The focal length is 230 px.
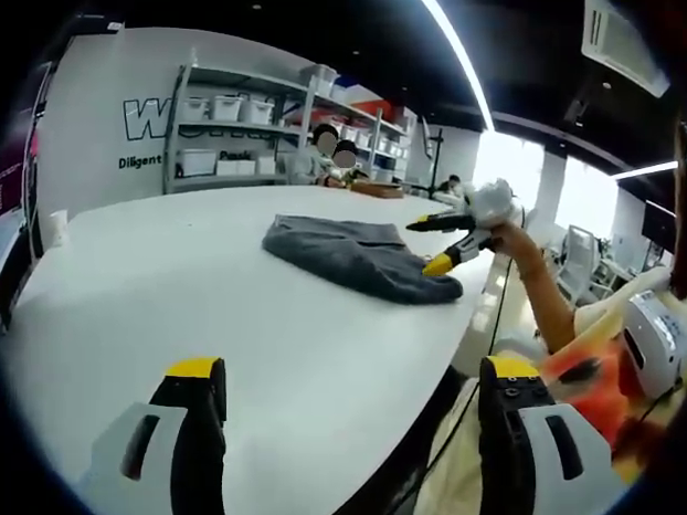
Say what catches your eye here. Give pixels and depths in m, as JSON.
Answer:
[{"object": "towel", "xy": [347, 254], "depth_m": 0.388}, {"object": "table", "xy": [159, 280], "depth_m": 0.274}]

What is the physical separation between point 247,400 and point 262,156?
2848 mm

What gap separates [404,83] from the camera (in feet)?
11.11

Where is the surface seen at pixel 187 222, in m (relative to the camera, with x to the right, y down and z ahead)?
(-0.420, -0.093, 0.524)

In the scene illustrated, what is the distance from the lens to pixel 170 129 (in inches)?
66.43

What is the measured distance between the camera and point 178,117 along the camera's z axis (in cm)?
146.0

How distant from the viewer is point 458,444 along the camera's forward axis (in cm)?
17.5

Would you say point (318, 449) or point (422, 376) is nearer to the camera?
point (318, 449)

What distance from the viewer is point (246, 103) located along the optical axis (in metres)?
1.84

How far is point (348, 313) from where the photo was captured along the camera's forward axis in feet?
0.95

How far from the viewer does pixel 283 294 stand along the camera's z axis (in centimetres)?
30.7

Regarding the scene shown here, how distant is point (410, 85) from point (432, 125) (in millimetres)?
1896

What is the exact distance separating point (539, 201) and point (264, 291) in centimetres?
615.6

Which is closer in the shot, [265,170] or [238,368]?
[238,368]

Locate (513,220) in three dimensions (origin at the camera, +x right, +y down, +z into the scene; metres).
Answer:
(0.292, -0.065, 0.324)

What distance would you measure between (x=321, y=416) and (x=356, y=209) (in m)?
0.85

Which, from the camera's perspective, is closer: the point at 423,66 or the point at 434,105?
the point at 423,66

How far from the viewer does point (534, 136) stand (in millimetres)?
3600
